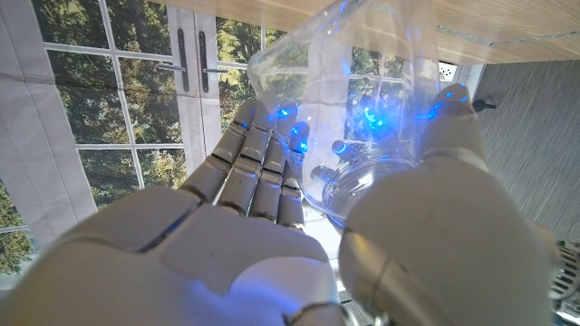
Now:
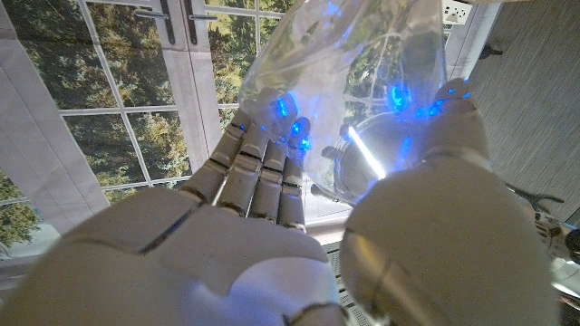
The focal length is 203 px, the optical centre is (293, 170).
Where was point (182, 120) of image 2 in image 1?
[187, 158]
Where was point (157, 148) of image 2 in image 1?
[160, 182]
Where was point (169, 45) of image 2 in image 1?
[183, 92]
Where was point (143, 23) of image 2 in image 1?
[163, 74]
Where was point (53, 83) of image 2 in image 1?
[76, 121]
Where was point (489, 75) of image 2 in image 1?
[486, 126]
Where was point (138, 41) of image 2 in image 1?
[156, 88]
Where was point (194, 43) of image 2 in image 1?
[205, 91]
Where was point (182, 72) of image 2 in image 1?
[192, 115]
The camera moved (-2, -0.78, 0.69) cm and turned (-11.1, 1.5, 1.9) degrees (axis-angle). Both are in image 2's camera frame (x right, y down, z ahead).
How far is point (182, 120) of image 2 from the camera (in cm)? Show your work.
Same point in image 1: (187, 158)
Lens distortion: small
Without the rotation = (187, 158) rotated by (11.1, -1.5, -1.9) degrees = (176, 121)
Parallax in x = 176 − 182 = -6 px, too small to triangulate
Depth by eye ≈ 53.0 cm
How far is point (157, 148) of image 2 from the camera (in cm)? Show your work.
Same point in image 1: (160, 182)
Lens distortion: small
Without the rotation = (160, 182) rotated by (11.1, -1.5, -1.9) degrees = (151, 147)
Parallax in x = 151 − 157 = -6 px, too small to triangulate
Depth by eye ≈ 54.4 cm
